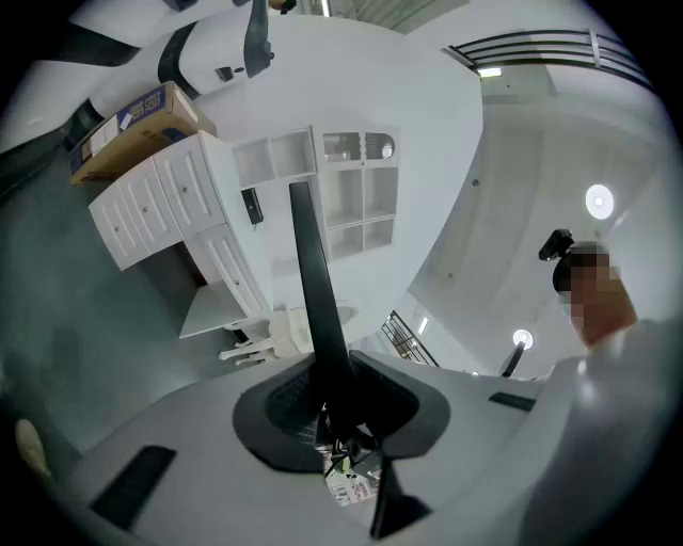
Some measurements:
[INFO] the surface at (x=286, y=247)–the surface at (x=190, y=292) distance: 0.95m
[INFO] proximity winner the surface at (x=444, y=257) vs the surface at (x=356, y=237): the surface at (x=356, y=237)
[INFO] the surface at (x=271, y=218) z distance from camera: 1.19m
